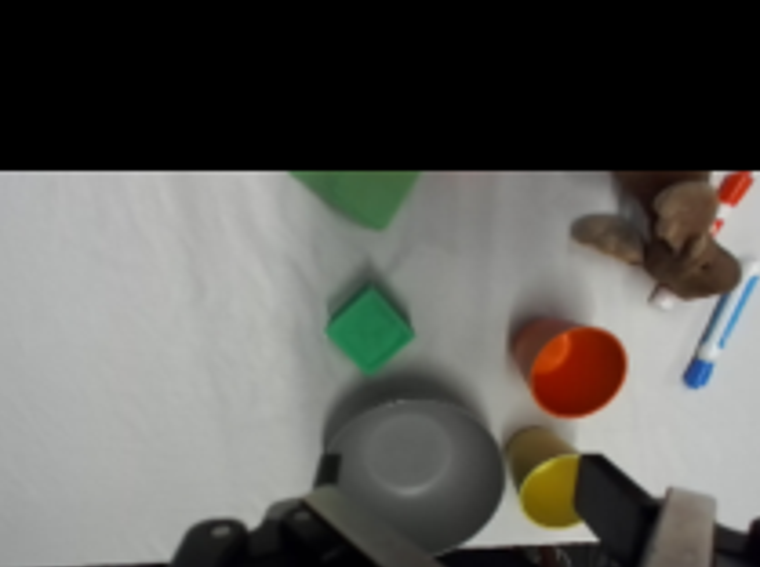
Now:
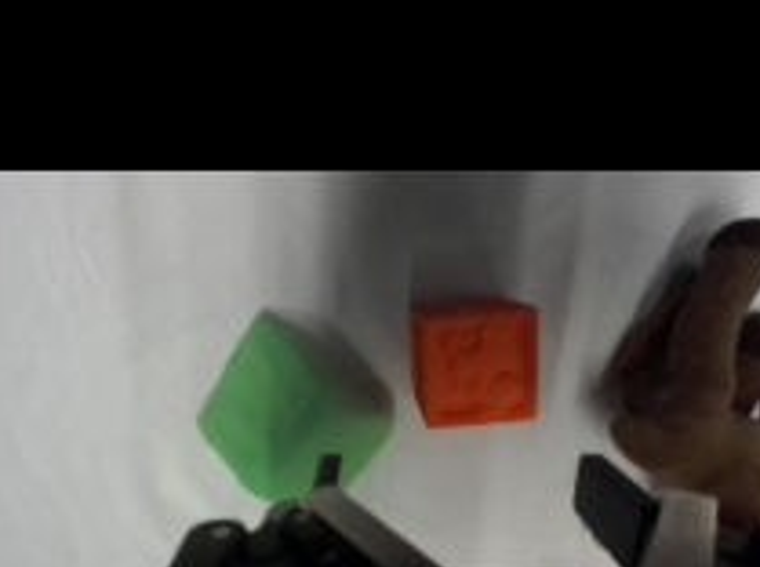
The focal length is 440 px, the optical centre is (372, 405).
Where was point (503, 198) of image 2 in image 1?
out of view
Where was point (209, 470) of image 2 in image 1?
[294, 210]
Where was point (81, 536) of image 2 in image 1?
[206, 272]
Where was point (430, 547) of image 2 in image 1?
[456, 266]
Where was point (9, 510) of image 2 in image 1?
[155, 253]
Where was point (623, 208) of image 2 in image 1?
out of view
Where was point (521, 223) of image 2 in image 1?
out of view
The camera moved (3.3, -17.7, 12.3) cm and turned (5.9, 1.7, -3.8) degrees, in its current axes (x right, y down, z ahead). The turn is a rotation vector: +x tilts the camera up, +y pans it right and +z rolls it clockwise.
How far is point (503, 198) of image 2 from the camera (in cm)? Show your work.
In image 1: out of view, so can't triangulate
Depth by eye ≈ 23.8 cm
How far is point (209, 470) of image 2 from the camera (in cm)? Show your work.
In image 1: (294, 210)
Lens distortion: small
Corrected for the turn = (294, 210) rotated by (-5.9, -1.7, 3.8) degrees = (295, 256)
Disparity in y = 256 − 470 = -214 px
Pixels from centre = 256 − 405 = -149 px
Depth = (focal length × move down − pixels from centre × move ahead) / disparity = (440 × (-17.7) − (-149) × 12.3) / (-214) = (-7788 − (-1832.7)) / (-214) = -5955.3 / (-214) = 27.8 cm
